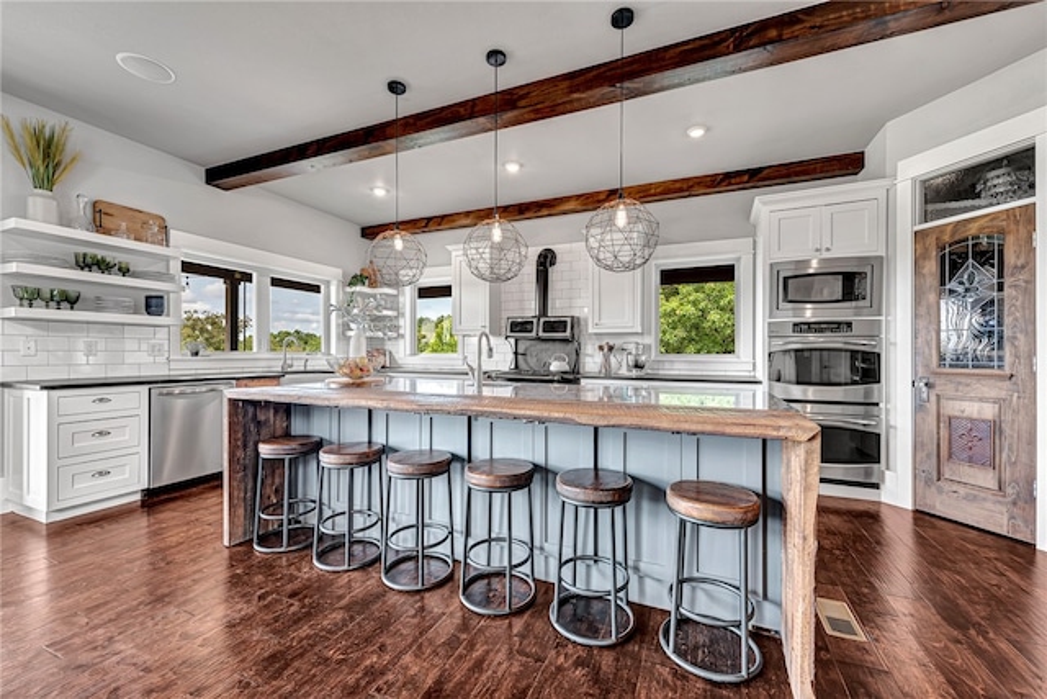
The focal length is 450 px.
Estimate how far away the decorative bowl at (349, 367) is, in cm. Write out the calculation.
Opposite edges: (331, 368), (372, 367)
Real span ≈ 25.2 cm
Span in pixels = sqrt((372 - 331)^2 + (368 - 367)^2) = 41 px
Distance = focal length * real span / span in pixels = 450 * 25.2 / 41 = 276.6 cm
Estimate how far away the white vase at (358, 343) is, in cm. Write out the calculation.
Opposite edges: (357, 325), (357, 357)
Real span ≈ 20.8 cm
Span in pixels = 357 - 325 = 32 px
Distance = focal length * real span / span in pixels = 450 * 20.8 / 32 = 292.5 cm
